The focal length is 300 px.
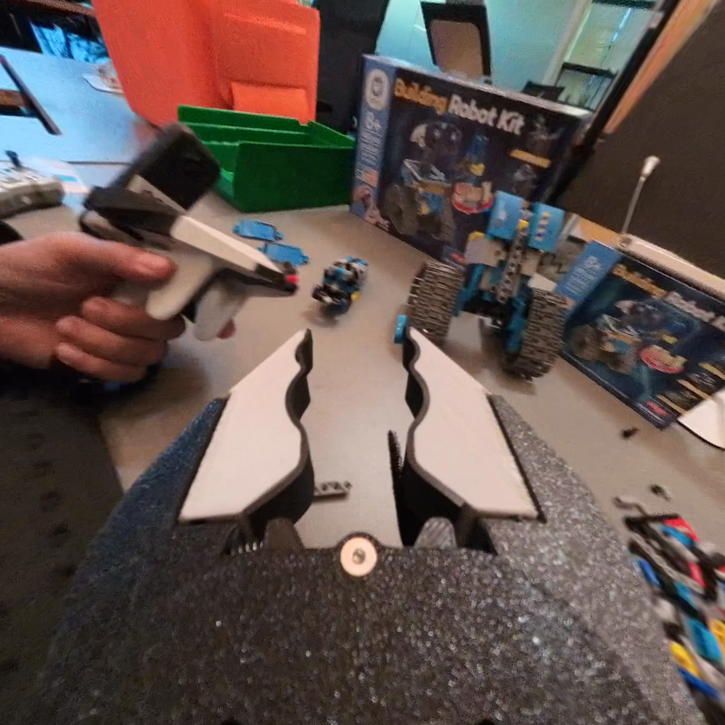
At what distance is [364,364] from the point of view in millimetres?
311

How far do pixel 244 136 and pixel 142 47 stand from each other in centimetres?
24.9

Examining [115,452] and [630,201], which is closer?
[115,452]

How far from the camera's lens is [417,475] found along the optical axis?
7.0 centimetres

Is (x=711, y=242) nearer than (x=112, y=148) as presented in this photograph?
Yes

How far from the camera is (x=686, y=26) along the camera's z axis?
49.38 inches

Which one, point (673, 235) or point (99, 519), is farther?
point (673, 235)

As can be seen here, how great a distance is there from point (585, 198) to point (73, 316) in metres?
0.52

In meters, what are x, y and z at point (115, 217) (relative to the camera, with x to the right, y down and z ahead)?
(-0.142, -0.083, 0.175)

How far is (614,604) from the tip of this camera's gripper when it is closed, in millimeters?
124

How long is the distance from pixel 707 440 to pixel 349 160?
0.66m

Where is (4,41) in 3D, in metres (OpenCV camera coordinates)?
(-2.208, -1.979, 1.877)

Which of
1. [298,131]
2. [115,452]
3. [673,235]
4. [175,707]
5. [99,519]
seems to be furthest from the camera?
[298,131]

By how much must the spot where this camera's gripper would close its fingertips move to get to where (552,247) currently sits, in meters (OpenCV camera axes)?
(0.181, -0.094, 0.136)

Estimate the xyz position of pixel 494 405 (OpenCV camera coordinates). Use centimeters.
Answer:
(3.9, 1.3, 8.9)

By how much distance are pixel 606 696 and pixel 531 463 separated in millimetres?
39

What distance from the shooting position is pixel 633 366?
341 mm

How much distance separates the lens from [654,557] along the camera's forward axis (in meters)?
0.22

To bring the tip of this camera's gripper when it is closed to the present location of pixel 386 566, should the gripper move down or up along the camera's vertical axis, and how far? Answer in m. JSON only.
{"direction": "down", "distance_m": 0.049}

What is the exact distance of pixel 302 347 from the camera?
4.65 inches

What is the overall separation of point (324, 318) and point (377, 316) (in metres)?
0.07

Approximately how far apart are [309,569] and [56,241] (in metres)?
0.24

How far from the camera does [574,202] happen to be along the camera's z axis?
379mm

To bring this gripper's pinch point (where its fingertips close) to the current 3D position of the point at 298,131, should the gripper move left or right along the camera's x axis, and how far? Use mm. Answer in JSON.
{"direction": "left", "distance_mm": 141}

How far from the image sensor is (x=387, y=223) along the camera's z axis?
564 millimetres

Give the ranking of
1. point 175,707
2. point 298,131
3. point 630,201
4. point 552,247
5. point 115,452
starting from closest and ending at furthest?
point 175,707
point 115,452
point 552,247
point 630,201
point 298,131

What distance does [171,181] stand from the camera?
236mm
